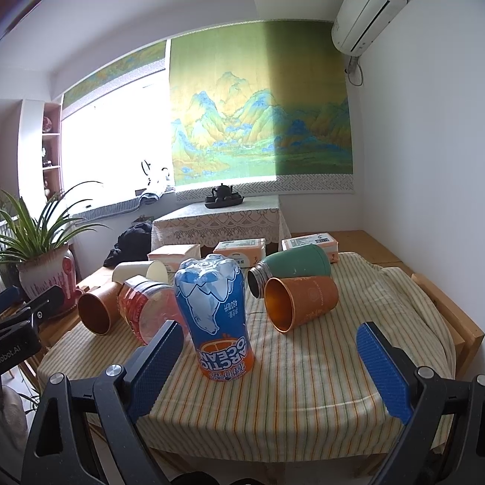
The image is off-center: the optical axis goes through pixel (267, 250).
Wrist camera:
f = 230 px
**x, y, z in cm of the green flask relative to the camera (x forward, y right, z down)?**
(35.1, 6.0, 0.2)

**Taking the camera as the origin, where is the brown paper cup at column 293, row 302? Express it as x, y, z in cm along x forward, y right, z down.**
(26.6, 2.9, 5.1)

